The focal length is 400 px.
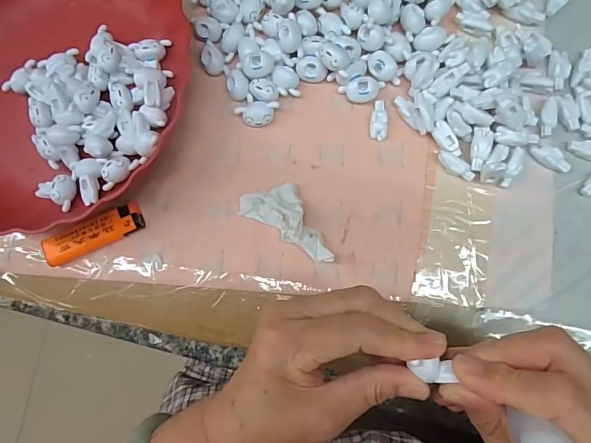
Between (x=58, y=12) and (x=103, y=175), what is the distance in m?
0.171

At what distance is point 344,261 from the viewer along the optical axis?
0.979 feet

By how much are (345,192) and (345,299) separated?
0.382 feet

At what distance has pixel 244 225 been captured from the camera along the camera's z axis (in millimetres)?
306

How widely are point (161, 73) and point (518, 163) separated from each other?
0.905 feet

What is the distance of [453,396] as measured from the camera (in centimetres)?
19.7

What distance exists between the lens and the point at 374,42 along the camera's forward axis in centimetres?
30.0

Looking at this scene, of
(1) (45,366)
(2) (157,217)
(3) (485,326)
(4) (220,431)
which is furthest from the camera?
(1) (45,366)

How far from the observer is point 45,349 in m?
1.077

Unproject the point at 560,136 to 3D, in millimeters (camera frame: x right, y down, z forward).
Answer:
(195, -62, 298)

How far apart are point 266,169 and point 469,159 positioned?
150mm

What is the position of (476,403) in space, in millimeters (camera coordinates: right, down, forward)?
(86, 87, 193)

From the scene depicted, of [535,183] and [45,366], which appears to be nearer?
[535,183]

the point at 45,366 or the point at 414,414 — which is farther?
the point at 45,366

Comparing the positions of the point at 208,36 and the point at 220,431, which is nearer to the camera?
the point at 220,431

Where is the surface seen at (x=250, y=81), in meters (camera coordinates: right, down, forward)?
(-0.035, -0.109, 0.312)

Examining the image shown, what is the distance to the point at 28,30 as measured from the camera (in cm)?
35.9

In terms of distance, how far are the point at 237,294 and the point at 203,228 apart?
0.058 metres

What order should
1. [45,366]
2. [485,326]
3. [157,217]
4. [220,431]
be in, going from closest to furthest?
[220,431] → [485,326] → [157,217] → [45,366]

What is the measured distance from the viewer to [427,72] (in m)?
0.290

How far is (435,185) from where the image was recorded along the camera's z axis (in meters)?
0.299

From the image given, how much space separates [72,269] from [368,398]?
25.2 cm

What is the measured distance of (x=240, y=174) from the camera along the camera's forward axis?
0.318 metres
